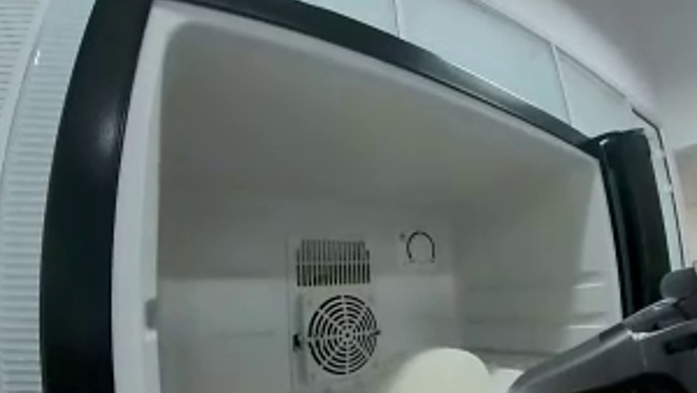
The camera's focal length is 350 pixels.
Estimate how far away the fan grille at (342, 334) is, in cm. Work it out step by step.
Physical size ≈ 7.6 cm
Endpoints: (315, 361), (370, 307)
Apparent size = √((370 - 315)² + (361 - 307)²) = 77 px
Depth = focal length × physical size / apparent size = 350 × 7.6 / 77 = 34.5 cm
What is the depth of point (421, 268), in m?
0.42
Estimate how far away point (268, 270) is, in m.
0.31
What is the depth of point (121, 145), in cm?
9.0
